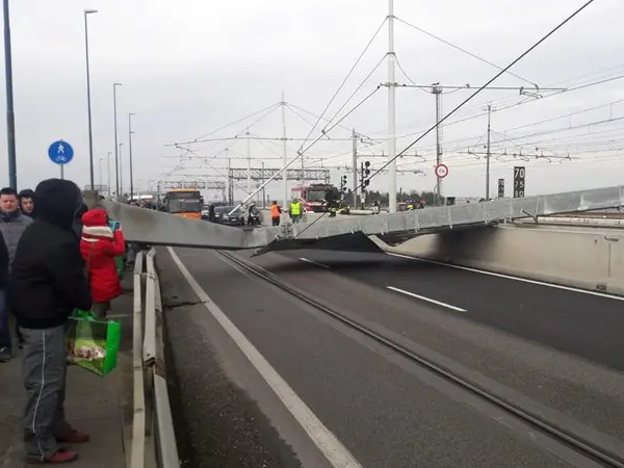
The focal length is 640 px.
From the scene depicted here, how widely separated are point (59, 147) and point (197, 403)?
14.6 m

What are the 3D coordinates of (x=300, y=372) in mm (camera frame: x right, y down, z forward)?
(-130, 1535, 7089)

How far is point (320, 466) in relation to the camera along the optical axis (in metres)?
4.65

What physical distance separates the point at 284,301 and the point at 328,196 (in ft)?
92.1

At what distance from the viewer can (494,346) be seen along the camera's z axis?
8017 mm

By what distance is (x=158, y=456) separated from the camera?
3.77 metres

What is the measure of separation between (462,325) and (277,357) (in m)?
3.09

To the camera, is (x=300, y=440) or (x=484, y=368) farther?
(x=484, y=368)

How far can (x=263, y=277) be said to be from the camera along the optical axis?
15.8 metres

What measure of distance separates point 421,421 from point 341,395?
1.01 meters

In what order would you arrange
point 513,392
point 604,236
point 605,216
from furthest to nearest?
point 605,216
point 604,236
point 513,392

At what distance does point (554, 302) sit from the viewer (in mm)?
11222

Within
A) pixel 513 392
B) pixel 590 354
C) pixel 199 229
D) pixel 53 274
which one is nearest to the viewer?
pixel 53 274

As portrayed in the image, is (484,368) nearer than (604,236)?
Yes

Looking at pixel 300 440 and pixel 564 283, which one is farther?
pixel 564 283

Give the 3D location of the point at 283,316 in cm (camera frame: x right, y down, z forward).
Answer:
(-46, 135, 1049)

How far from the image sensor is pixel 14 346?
26.1 ft

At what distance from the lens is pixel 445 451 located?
189 inches

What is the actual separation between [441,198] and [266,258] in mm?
26772

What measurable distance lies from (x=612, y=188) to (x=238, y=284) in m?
9.82

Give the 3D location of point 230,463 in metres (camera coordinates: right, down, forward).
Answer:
(-0.60, 1.69, 4.75)

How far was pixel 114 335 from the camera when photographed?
4661mm

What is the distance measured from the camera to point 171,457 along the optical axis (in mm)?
3558
